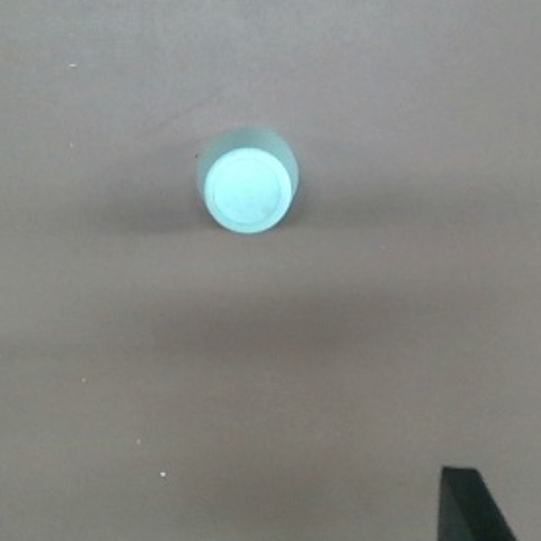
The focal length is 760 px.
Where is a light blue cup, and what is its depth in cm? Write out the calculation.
Location: (245, 172)
Endpoints: (198, 180), (297, 180)
Apparent span = 297 - 198 = 99 px
Actual span ≈ 6.5 cm
Depth = focal length × actual span / apparent span = 760 × 6.5 / 99 = 49.9 cm
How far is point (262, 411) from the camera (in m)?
0.60
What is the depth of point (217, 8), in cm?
54.7
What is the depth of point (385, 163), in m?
0.57
